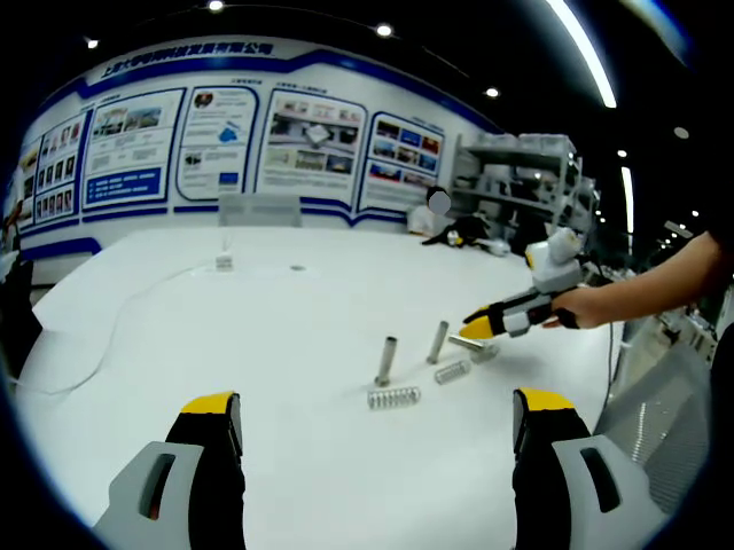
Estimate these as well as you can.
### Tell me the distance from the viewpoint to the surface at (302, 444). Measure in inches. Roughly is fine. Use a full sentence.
The photo places the surface at (302, 444) at a depth of 6 inches.

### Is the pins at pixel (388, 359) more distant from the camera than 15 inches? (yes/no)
No.

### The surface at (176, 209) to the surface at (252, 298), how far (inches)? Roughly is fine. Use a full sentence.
Measured in 3D, the distance from the surface at (176, 209) to the surface at (252, 298) is 80 inches.

